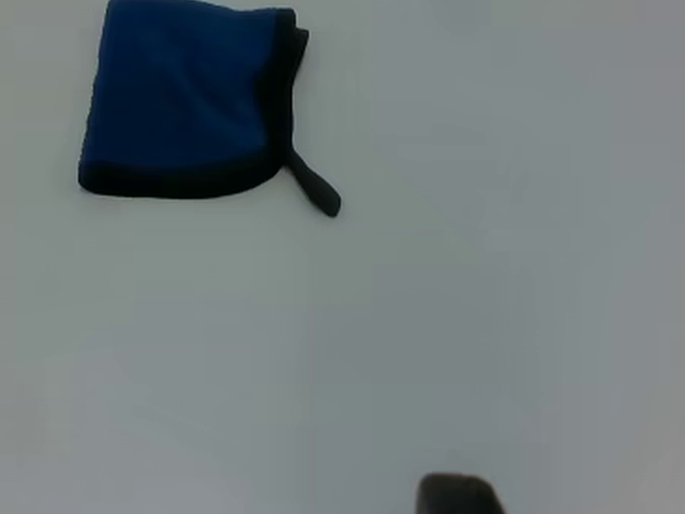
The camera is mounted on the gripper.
What's the z-distance of the surface at <510, 513> from the camera? I need it in millimeters.
about 487 mm
What's nearer the camera in this picture, the surface at <324, 97> or the surface at <332, 496>?
the surface at <332, 496>
Work out whether the surface at <270, 485> or the surface at <542, 220> is the more distant one.
the surface at <542, 220>
How far off is the surface at <270, 485> from the surface at <324, 97>? I need it in millimeters.
about 216 mm
How far away does the surface at <667, 252> sit from the point where this was shot? I need it in millimeters.
about 563 mm
